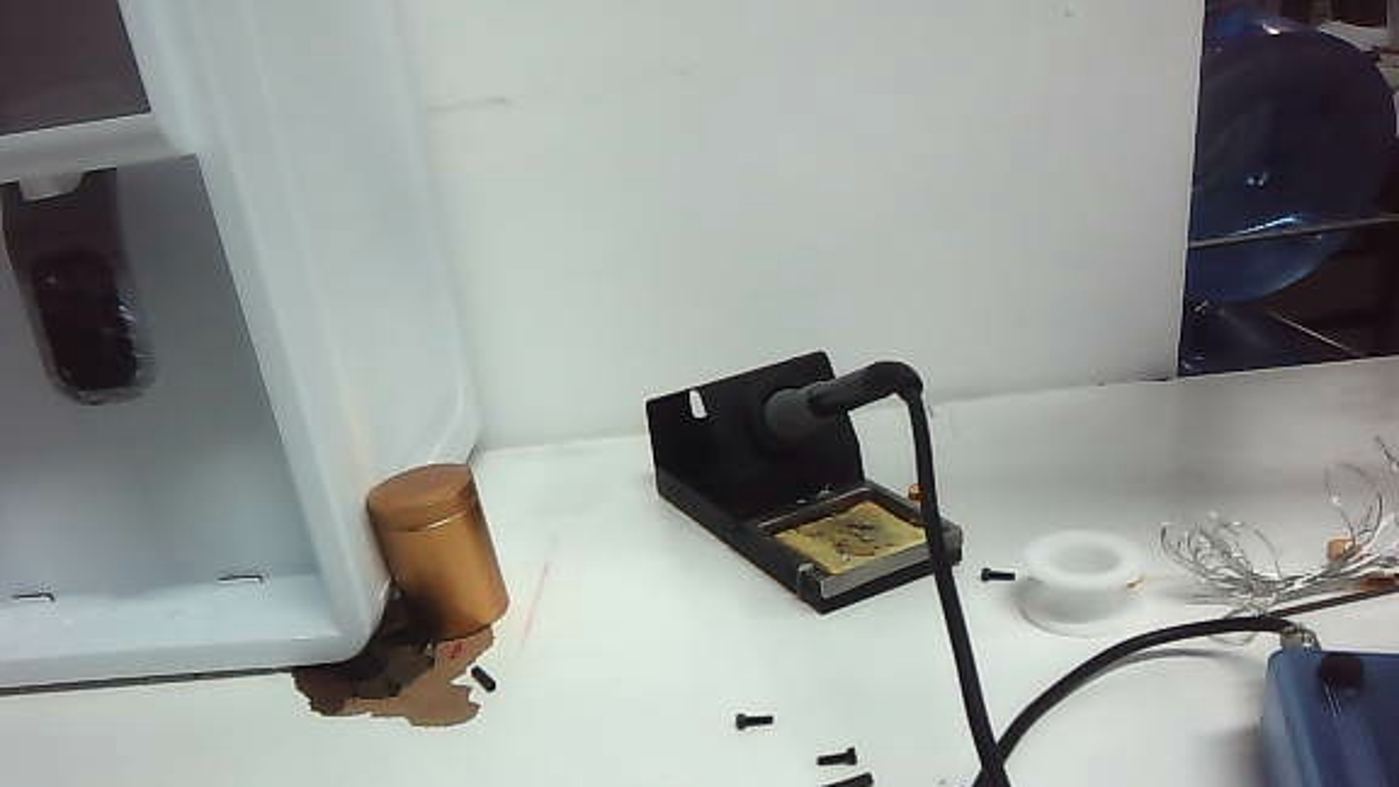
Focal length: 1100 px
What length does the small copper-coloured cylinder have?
7.7cm

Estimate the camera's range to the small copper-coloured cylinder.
47.1cm

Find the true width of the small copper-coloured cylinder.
4.6cm

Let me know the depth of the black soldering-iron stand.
53.5cm

